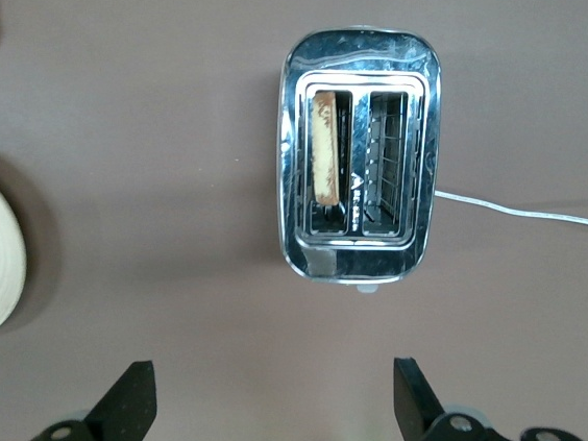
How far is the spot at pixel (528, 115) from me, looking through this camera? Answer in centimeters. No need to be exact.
55 centimeters

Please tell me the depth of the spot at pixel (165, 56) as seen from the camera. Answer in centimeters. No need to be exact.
55 centimeters

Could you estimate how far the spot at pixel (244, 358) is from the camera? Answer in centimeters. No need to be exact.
64 centimeters

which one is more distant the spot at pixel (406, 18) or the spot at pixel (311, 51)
the spot at pixel (406, 18)

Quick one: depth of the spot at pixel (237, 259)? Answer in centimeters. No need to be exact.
60 centimeters

